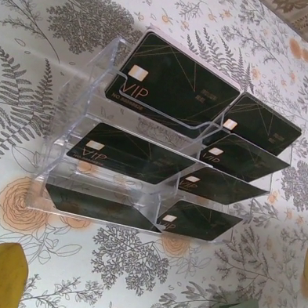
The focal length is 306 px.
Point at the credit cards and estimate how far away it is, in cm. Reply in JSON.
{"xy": [168, 84], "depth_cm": 21.0}
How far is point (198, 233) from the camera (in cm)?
30.6
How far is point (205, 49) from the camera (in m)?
0.397
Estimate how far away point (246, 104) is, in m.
0.242
